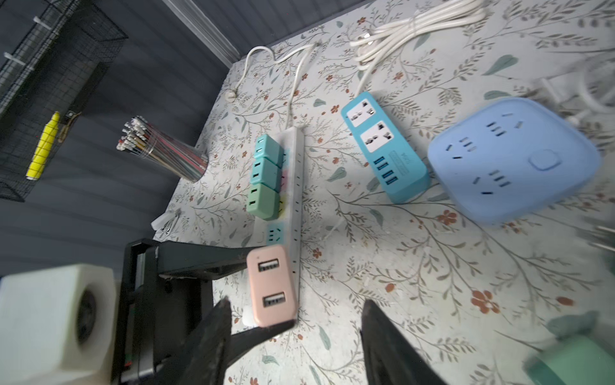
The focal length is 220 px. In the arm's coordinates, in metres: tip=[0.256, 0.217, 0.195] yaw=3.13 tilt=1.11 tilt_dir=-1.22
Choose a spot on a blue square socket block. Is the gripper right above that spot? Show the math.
Blue square socket block: at (512, 159)
Going straight down, the gripper lands at: (396, 316)
Offset right in the picture ~ 0.133 m
Offset up in the picture ~ 0.111 m
Picture right, in the arm's axes = (cos(yaw), sin(yaw)) = (cos(3.13), sin(3.13)) = (-1.000, 0.012)
Picture up, in the arm's axes = (-sin(yaw), cos(yaw)) = (-0.012, -1.000)
Move = offset right * picture right + offset up * picture up = 0.133 * (-1.000, 0.012) + 0.111 * (-0.012, -1.000) = (-0.134, -0.109) m
Target = tip + move = (0.256, 0.217) + (-0.134, -0.109) = (0.122, 0.108) m
Distance to move = sqrt((-0.134)**2 + (-0.109)**2) = 0.173 m
Lined up (within 0.02 m)? 0.173 >= 0.02, so no
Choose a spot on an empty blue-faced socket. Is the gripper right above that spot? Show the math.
Empty blue-faced socket: at (275, 232)
Going straight down, the gripper lands at: (396, 316)
Offset right in the picture ~ -0.143 m
Offset up in the picture ~ 0.106 m
Picture right, in the arm's axes = (cos(yaw), sin(yaw)) = (cos(3.13), sin(3.13)) = (-1.000, 0.012)
Picture up, in the arm's axes = (-sin(yaw), cos(yaw)) = (-0.012, -1.000)
Move = offset right * picture right + offset up * picture up = -0.143 * (-1.000, 0.012) + 0.106 * (-0.012, -1.000) = (0.142, -0.108) m
Target = tip + move = (0.256, 0.217) + (0.142, -0.108) = (0.398, 0.109) m
Distance to move = sqrt(0.142**2 + (-0.108)**2) = 0.178 m
Lined up (within 0.02 m)? 0.178 >= 0.02, so no
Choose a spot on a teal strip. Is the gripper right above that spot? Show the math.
Teal strip: at (386, 149)
Going straight down, the gripper lands at: (396, 316)
Offset right in the picture ~ 0.035 m, after correcting for the viewing angle (in raw pixels, the point is left of the landing spot)
Offset up in the picture ~ 0.167 m
Picture right, in the arm's axes = (cos(yaw), sin(yaw)) = (cos(3.13), sin(3.13)) = (-1.000, 0.012)
Picture up, in the arm's axes = (-sin(yaw), cos(yaw)) = (-0.012, -1.000)
Move = offset right * picture right + offset up * picture up = 0.035 * (-1.000, 0.012) + 0.167 * (-0.012, -1.000) = (-0.037, -0.167) m
Target = tip + move = (0.256, 0.217) + (-0.037, -0.167) = (0.219, 0.050) m
Distance to move = sqrt((-0.037)**2 + (-0.167)**2) = 0.171 m
Lined up (within 0.02 m)? 0.171 >= 0.02, so no
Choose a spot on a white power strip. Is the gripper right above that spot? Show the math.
White power strip: at (296, 186)
Going straight down, the gripper lands at: (396, 316)
Offset right in the picture ~ -0.108 m
Offset up in the picture ~ 0.173 m
Picture right, in the arm's axes = (cos(yaw), sin(yaw)) = (cos(3.13), sin(3.13)) = (-1.000, 0.012)
Picture up, in the arm's axes = (-sin(yaw), cos(yaw)) = (-0.012, -1.000)
Move = offset right * picture right + offset up * picture up = -0.108 * (-1.000, 0.012) + 0.173 * (-0.012, -1.000) = (0.106, -0.174) m
Target = tip + move = (0.256, 0.217) + (0.106, -0.174) = (0.362, 0.043) m
Distance to move = sqrt(0.106**2 + (-0.174)**2) = 0.204 m
Lined up (within 0.02 m)? 0.204 >= 0.02, so no
